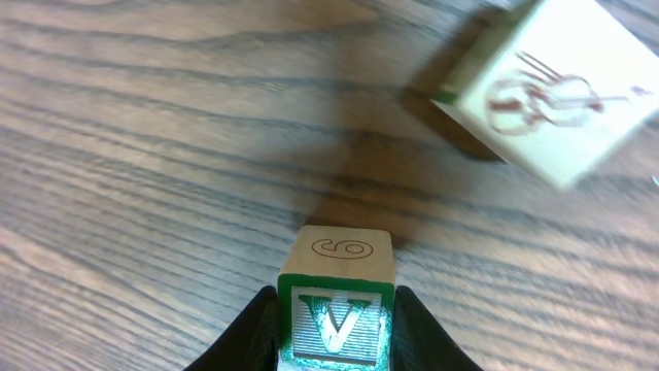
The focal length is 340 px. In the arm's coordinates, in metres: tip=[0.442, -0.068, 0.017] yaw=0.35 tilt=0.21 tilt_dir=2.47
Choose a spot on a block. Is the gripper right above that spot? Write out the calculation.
Block: at (335, 308)
Going straight down, the gripper lands at: (327, 304)
Error right in the picture ~ 0.003 m
Error up in the picture ~ 0.008 m
Picture right, in the arm's axes = (cos(yaw), sin(yaw)) = (cos(0.35), sin(0.35)) = (0.939, 0.343)
Picture up, in the arm's axes = (-sin(yaw), cos(yaw)) = (-0.343, 0.939)
Move = error right * picture right + error up * picture up = 0.003 * (0.939, 0.343) + 0.008 * (-0.343, 0.939) = (0.000, 0.009) m
New position = tip + move = (0.442, -0.068) + (0.000, 0.009) = (0.442, -0.059) m
Length of the move = sqrt(0.000**2 + 0.009**2) = 0.009 m
Lined up (within 0.02 m)? 0.009 < 0.02, so yes
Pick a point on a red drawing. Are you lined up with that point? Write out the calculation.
Red drawing: at (541, 88)
Going straight down, the gripper lands at: (327, 304)
Error right in the picture ~ 0.042 m
Error up in the picture ~ 0.059 m
Picture right, in the arm's axes = (cos(yaw), sin(yaw)) = (cos(0.35), sin(0.35)) = (0.939, 0.343)
Picture up, in the arm's axes = (-sin(yaw), cos(yaw)) = (-0.343, 0.939)
Move = error right * picture right + error up * picture up = 0.042 * (0.939, 0.343) + 0.059 * (-0.343, 0.939) = (0.019, 0.070) m
New position = tip + move = (0.442, -0.068) + (0.019, 0.070) = (0.461, 0.002) m
Length of the move = sqrt(0.019**2 + 0.070**2) = 0.073 m
Lined up (within 0.02 m)? 0.073 >= 0.02, so no
